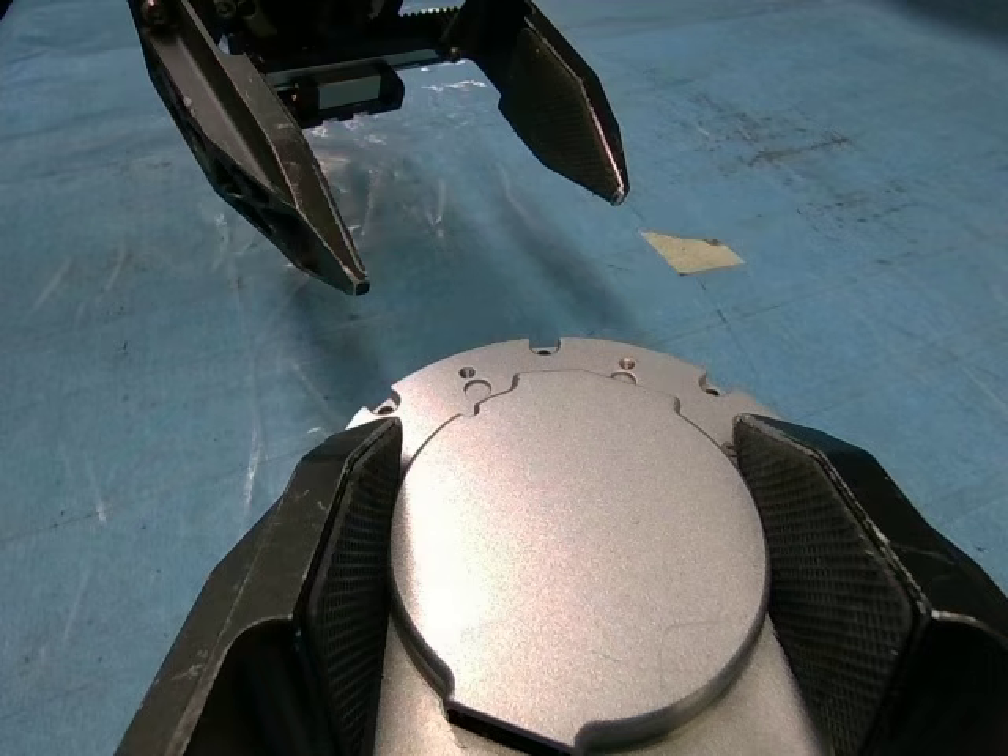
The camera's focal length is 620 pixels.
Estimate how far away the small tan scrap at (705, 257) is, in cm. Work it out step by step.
Physical size: about 3.0 cm
Opposite edges: (655, 251), (742, 263)
Size in the image = sqrt((742 - 655)^2 + (263 - 251)^2) = 88 px
Distance from the camera = focal length * physical size / size in the image = 620 * 3.0 / 88 = 21.1 cm
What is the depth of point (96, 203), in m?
0.24
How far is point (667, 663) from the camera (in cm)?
7.3
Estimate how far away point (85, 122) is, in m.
0.30
